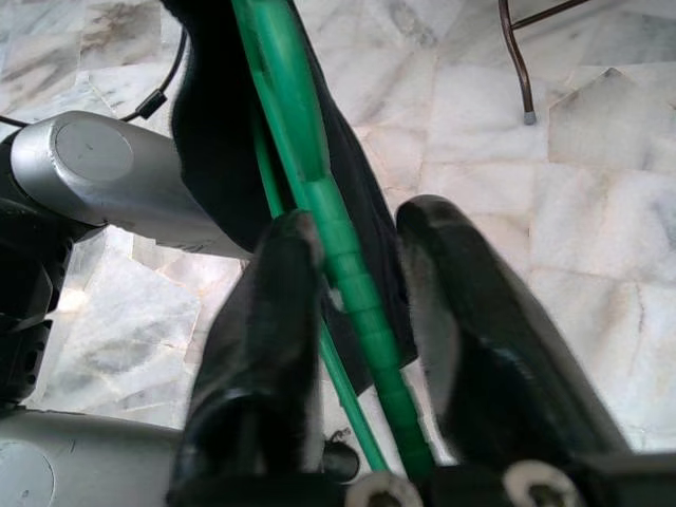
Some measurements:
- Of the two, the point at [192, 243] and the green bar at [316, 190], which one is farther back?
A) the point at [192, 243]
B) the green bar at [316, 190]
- A) the point at [192, 243]
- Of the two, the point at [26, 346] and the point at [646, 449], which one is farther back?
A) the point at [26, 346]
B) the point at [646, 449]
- B) the point at [646, 449]
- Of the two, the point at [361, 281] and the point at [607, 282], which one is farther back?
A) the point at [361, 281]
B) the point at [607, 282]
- B) the point at [607, 282]
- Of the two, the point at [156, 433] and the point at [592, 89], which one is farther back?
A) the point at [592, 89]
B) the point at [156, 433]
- A) the point at [592, 89]
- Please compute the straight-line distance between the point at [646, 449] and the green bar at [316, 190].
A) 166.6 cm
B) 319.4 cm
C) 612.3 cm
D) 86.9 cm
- D) 86.9 cm
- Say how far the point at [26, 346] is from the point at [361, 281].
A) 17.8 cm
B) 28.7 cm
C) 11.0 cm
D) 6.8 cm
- B) 28.7 cm
